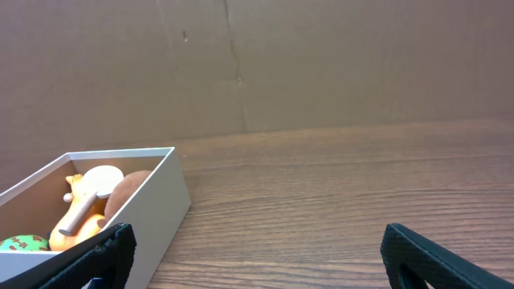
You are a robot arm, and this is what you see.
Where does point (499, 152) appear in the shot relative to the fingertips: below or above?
above
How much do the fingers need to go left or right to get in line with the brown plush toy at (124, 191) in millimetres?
left 158
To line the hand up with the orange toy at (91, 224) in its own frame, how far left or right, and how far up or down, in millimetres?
left 202; down 153
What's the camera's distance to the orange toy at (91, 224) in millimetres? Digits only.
319
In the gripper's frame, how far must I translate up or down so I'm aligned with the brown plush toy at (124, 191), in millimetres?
down 111
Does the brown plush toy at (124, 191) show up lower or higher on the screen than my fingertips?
higher
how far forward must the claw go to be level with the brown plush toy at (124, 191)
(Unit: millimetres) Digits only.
187
